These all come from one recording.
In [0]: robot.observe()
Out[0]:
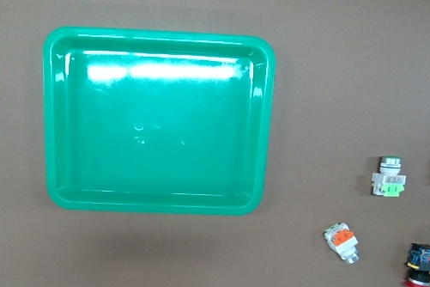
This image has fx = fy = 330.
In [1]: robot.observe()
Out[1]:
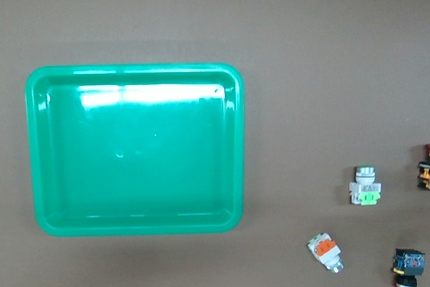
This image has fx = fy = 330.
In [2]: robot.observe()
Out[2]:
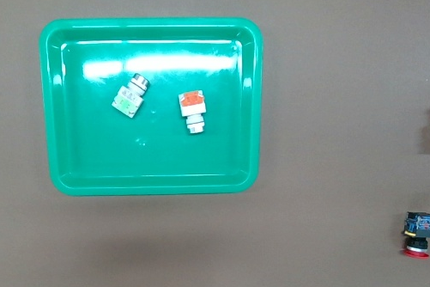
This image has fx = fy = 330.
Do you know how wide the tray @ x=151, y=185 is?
33.2 centimetres

